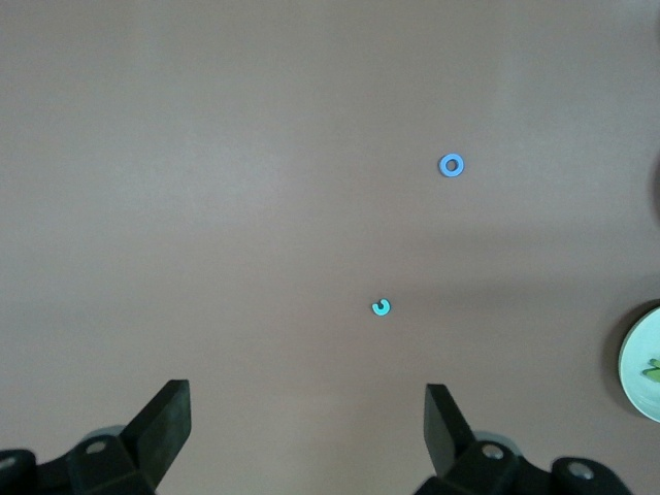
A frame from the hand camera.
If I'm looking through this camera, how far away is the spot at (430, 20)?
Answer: 22.1in.
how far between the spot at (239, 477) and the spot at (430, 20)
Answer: 30.1in.
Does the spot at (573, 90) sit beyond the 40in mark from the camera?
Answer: No.
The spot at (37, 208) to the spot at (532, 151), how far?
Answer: 29.4in.
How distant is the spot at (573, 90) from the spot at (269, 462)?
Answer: 29.0in.
